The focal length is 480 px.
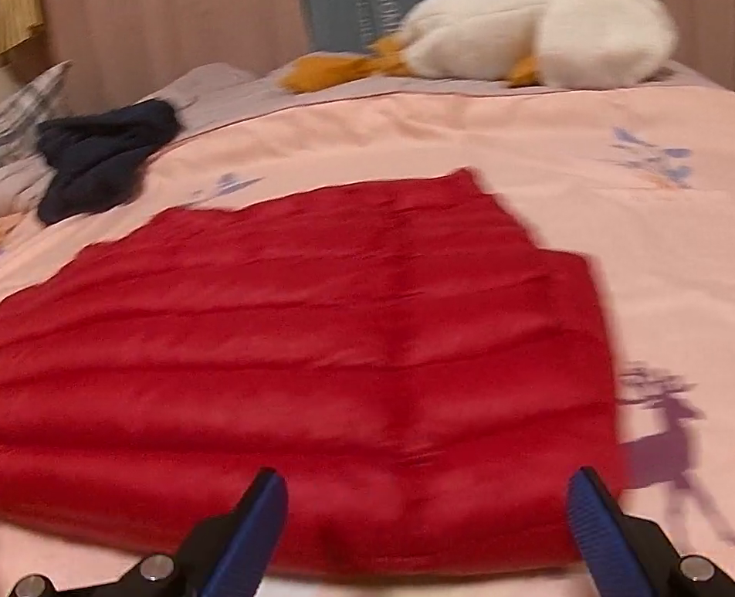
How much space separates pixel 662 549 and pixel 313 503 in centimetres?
10.5

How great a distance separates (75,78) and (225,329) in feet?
5.78

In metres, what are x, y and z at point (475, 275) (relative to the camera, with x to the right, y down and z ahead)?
(0.048, -0.011, 0.208)

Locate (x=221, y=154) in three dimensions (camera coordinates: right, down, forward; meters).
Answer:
(-0.238, -0.234, 0.715)

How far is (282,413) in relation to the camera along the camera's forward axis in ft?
0.52

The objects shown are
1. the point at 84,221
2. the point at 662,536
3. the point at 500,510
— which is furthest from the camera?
the point at 84,221

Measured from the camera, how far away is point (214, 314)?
19.7 centimetres

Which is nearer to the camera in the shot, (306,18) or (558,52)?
(558,52)

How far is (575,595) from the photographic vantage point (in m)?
0.13

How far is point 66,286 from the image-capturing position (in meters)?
0.25

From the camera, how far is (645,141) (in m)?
0.54

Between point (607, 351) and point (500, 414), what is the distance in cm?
6.8

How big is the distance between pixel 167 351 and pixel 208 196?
0.49 meters

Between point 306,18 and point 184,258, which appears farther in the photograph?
point 306,18

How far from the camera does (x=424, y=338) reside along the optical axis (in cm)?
18.2

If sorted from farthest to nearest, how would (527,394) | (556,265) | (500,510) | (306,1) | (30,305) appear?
(306,1) → (30,305) → (556,265) → (527,394) → (500,510)

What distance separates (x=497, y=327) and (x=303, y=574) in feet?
0.41

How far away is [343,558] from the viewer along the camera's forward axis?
13.9 cm

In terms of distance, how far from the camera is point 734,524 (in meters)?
0.13

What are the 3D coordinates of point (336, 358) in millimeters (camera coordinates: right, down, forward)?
(-12, 22, 176)

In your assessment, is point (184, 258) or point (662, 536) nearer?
point (662, 536)

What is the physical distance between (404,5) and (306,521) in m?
1.41

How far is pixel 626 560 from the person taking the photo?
0.07 metres
